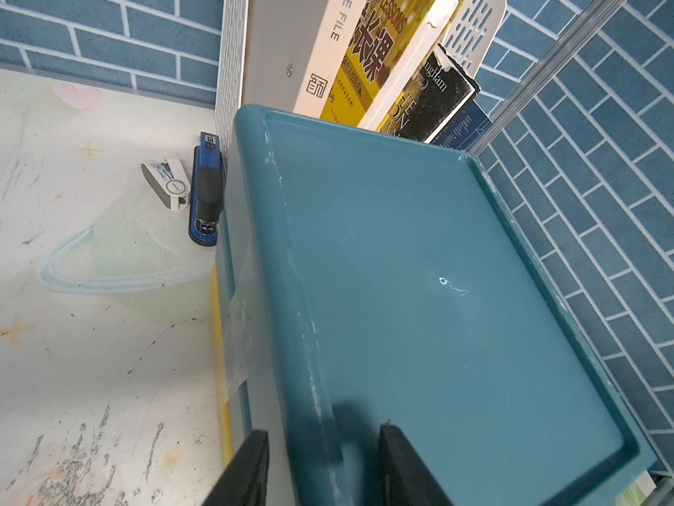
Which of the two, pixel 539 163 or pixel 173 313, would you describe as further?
pixel 539 163

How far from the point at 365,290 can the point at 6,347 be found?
0.317m

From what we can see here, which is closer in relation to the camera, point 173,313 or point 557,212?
point 173,313

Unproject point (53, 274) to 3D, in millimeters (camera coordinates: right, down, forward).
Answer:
(-279, 19, 264)

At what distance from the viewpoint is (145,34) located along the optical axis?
40.0 cm

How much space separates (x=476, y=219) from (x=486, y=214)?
0.044ft

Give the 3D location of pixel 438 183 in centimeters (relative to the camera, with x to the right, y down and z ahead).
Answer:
(6.7, -4.2, 19.3)

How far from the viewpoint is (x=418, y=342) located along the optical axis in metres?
0.122

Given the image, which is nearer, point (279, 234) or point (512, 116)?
point (279, 234)

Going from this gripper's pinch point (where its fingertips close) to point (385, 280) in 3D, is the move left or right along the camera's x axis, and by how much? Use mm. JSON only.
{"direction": "right", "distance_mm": 27}

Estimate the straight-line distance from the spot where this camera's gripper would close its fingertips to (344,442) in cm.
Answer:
1.0

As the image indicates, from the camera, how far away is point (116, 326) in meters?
0.265

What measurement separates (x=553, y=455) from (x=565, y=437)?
0.015m

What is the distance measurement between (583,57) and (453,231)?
69.6 cm

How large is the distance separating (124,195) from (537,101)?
0.825 metres

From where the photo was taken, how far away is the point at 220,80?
406 mm

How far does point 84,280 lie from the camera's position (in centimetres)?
27.2

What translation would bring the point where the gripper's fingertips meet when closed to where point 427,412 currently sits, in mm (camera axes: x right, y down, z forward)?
(39, 1, 14)

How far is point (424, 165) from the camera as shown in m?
0.195

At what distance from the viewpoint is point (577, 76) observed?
0.615 m

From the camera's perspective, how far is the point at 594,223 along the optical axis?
593 millimetres

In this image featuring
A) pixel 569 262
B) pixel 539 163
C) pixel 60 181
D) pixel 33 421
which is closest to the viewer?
pixel 33 421

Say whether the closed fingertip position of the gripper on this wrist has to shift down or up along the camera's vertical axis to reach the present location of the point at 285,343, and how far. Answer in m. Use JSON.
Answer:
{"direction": "up", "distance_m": 0.027}

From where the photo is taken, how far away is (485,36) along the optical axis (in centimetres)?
40.4

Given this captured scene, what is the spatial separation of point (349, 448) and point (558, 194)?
2.471ft

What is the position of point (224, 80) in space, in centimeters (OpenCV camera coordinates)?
(-15.4, -21.8, 38.9)

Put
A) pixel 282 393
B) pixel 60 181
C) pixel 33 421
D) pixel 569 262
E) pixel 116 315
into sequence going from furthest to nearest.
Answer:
pixel 569 262
pixel 60 181
pixel 116 315
pixel 33 421
pixel 282 393
